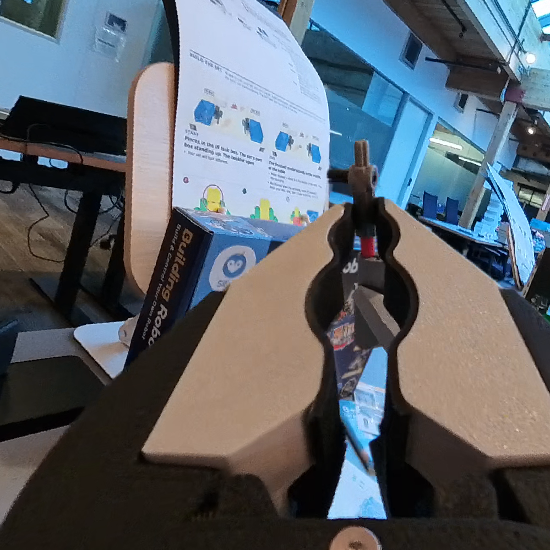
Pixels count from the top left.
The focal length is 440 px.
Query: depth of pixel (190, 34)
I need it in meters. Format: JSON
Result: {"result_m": 0.459}
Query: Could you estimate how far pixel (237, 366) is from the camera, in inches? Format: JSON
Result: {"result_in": 3.2}
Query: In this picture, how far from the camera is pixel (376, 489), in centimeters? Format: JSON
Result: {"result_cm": 46.4}
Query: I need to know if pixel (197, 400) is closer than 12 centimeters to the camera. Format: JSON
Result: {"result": true}
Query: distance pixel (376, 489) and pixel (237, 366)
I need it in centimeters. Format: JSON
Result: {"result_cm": 44.8}
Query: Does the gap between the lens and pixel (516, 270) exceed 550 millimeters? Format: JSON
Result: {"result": true}
